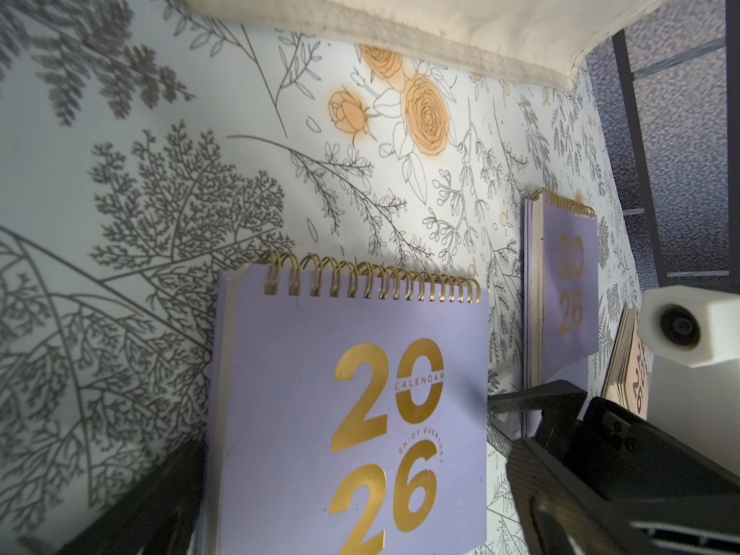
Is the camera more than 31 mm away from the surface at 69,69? Yes.
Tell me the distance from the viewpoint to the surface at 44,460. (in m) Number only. 0.073
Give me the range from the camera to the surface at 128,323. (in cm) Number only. 8.4
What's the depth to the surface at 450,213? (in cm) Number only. 18.7
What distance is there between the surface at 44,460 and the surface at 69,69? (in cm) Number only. 9.2
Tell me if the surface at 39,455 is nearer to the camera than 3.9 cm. No.
